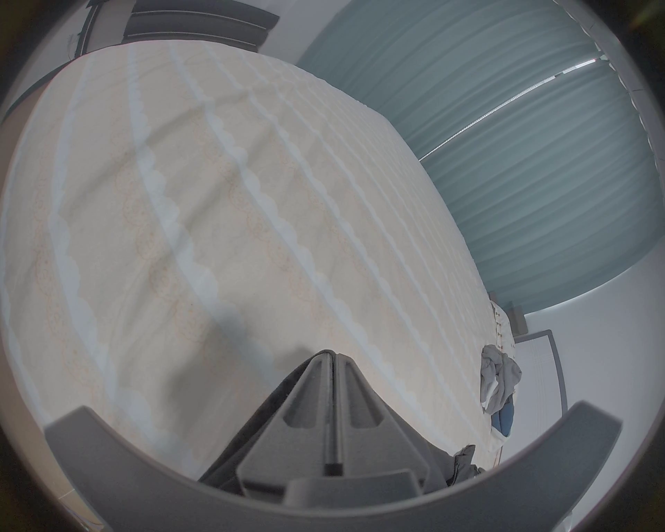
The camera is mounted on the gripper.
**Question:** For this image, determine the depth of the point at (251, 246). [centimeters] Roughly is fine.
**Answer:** ~12 cm

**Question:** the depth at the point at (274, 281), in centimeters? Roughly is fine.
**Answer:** ~13 cm

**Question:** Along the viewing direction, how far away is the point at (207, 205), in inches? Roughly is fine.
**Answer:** ~4 in

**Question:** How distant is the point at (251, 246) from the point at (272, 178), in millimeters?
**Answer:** ~77 mm

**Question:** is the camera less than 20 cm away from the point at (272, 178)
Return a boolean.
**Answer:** true

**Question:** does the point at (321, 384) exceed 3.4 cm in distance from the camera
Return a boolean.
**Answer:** true

